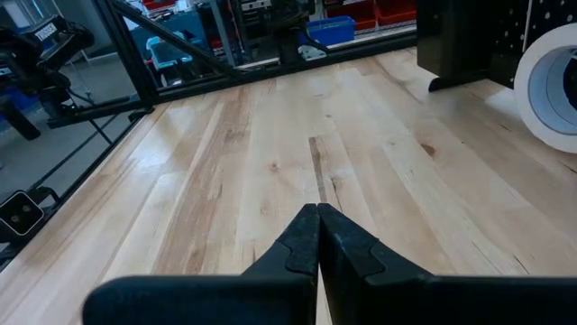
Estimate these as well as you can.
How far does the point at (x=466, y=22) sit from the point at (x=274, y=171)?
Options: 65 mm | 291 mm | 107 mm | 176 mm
291 mm
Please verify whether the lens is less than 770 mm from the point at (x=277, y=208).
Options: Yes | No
Yes
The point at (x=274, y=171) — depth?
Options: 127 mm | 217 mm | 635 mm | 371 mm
371 mm
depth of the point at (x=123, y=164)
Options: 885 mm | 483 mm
483 mm
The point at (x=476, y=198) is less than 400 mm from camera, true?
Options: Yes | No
Yes
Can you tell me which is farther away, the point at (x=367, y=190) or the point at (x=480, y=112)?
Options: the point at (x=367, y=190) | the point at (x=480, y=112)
the point at (x=480, y=112)
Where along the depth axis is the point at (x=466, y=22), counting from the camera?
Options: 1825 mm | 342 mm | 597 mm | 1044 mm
342 mm
